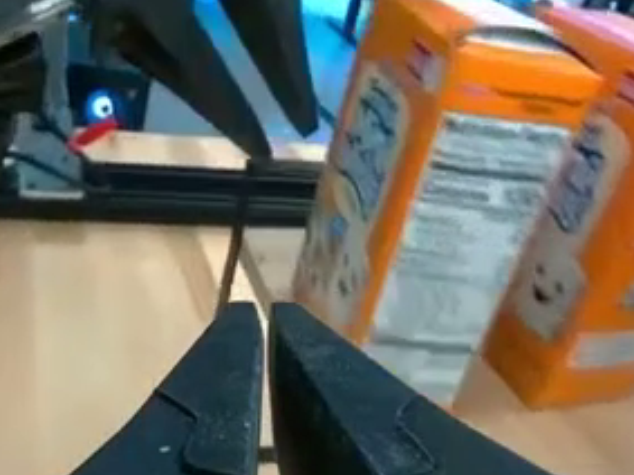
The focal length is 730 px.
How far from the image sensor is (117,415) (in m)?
0.406

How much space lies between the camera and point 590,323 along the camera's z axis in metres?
0.249

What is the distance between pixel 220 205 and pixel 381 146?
0.416m

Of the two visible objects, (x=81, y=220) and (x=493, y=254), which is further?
(x=81, y=220)

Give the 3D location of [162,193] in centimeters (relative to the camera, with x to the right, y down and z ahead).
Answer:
(-13.7, -3.8, 62.7)

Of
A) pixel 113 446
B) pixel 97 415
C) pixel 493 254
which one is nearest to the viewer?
pixel 113 446

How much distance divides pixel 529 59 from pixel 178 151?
582 millimetres

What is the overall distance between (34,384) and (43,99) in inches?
10.35

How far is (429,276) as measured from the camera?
0.214m

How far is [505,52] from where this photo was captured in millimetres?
190

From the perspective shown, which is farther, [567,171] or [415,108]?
[567,171]

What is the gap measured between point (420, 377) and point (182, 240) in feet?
1.267

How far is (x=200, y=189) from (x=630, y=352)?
44.8 cm

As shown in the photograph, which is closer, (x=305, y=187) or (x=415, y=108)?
(x=415, y=108)

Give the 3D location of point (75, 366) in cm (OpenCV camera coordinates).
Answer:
(-14.9, 7.9, 43.2)

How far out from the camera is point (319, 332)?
0.309 ft

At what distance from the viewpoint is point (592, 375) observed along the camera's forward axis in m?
0.266

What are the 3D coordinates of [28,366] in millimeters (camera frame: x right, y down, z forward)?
(-174, 78, 419)

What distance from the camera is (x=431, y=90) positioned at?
20.1 centimetres

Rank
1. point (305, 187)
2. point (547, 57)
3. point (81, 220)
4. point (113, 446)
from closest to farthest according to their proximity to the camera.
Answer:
point (113, 446)
point (547, 57)
point (81, 220)
point (305, 187)

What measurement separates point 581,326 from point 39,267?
0.385 metres

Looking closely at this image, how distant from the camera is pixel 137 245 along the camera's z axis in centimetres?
56.5

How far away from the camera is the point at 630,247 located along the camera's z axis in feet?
0.770
